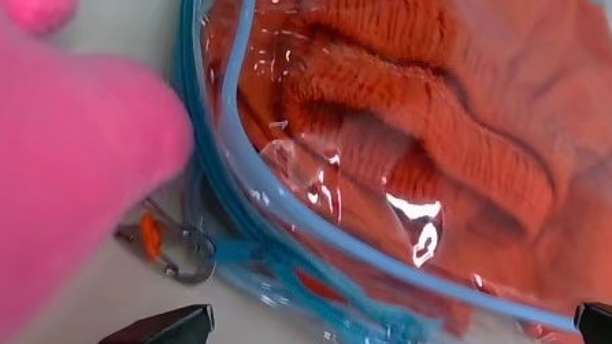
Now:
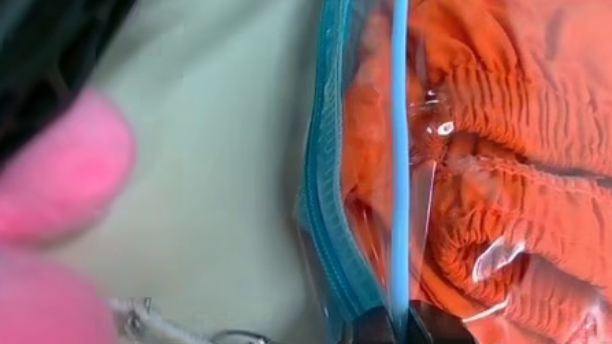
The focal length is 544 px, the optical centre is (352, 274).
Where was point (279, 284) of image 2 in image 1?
hidden
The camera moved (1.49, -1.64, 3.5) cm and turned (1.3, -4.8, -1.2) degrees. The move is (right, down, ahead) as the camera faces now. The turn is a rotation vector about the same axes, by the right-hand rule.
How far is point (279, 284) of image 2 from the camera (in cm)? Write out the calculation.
Match in image 1: hidden, so can't triangulate
Depth by eye ≈ 12.9 cm
